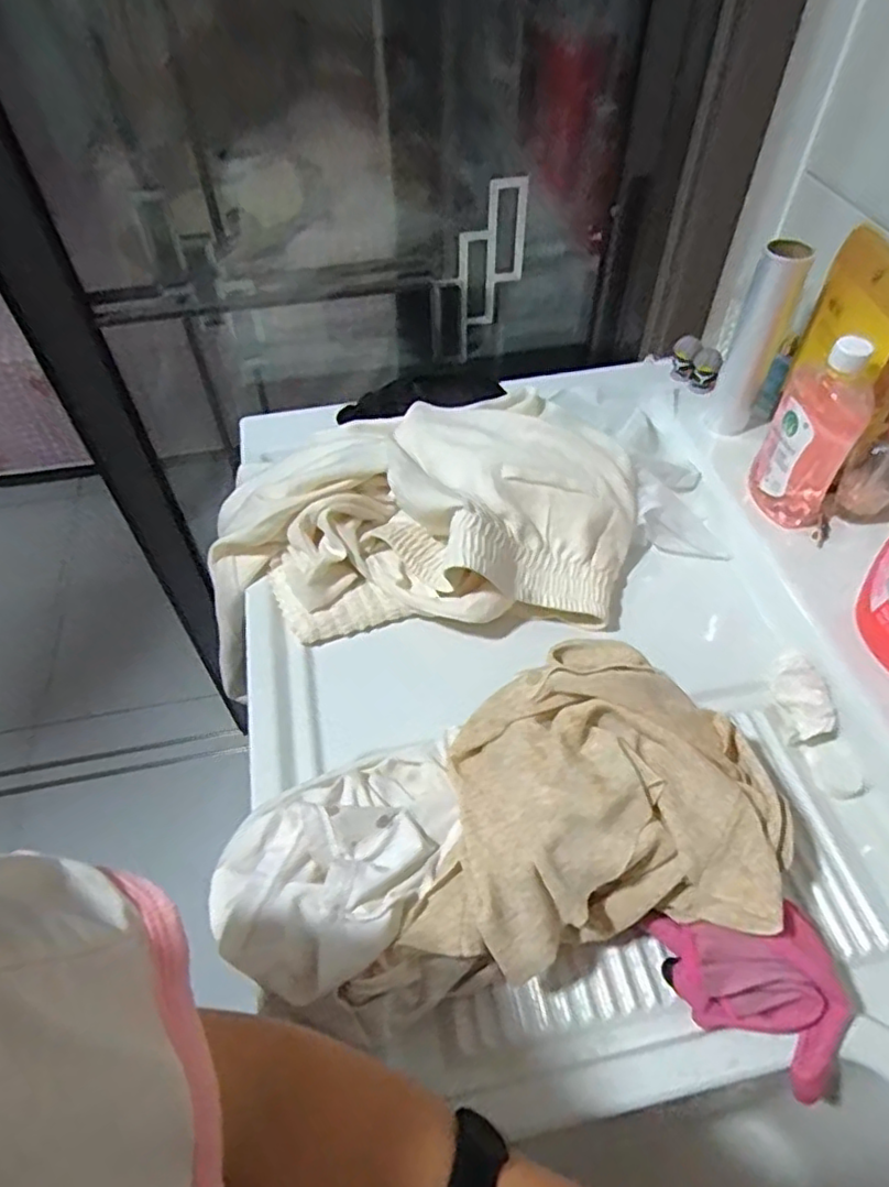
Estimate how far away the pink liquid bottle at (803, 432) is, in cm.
64.5
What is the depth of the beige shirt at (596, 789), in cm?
48.3
